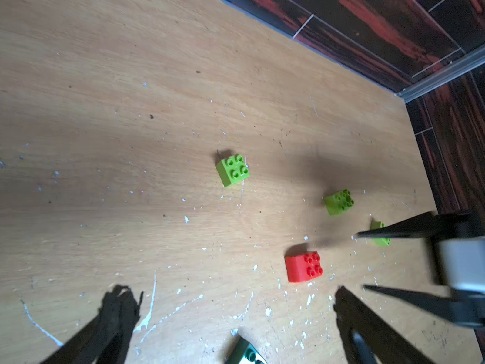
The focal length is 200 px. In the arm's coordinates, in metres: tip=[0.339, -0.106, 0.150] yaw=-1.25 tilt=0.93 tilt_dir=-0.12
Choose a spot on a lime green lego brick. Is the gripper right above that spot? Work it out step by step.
Lime green lego brick: at (232, 168)
Spot straight below the gripper: (163, 279)
Error right in the picture ≈ 0.067 m
Error up in the picture ≈ 0.122 m
Picture right, in the arm's axes = (cos(yaw), sin(yaw)) = (cos(-1.25), sin(-1.25)) = (0.315, -0.949)
Picture up, in the arm's axes = (-sin(yaw), cos(yaw)) = (0.949, 0.315)
Move = error right × picture right + error up × picture up = 0.067 × (0.315, -0.949) + 0.122 × (0.949, 0.315) = (0.137, -0.025) m
Target = tip + move = (0.339, -0.106) + (0.137, -0.025) = (0.476, -0.131) m
Distance to move = √(0.137² + (-0.025)²) = 0.139 m
Lined up (within 0.02 m)? 0.139 ≥ 0.02, so no
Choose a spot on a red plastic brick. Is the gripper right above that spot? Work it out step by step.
Red plastic brick: at (302, 266)
Spot straight below the gripper: (163, 279)
Error right in the picture ≈ 0.178 m
Error up in the picture ≈ 0.010 m
Picture right, in the arm's axes = (cos(yaw), sin(yaw)) = (cos(-1.25), sin(-1.25)) = (0.315, -0.949)
Picture up, in the arm's axes = (-sin(yaw), cos(yaw)) = (0.949, 0.315)
Move = error right × picture right + error up × picture up = 0.178 × (0.315, -0.949) + 0.010 × (0.949, 0.315) = (0.066, -0.166) m
Target = tip + move = (0.339, -0.106) + (0.066, -0.166) = (0.405, -0.272) m
Distance to move = √(0.066² + (-0.166)²) = 0.179 m
Lined up (within 0.02 m)? 0.179 ≥ 0.02, so no
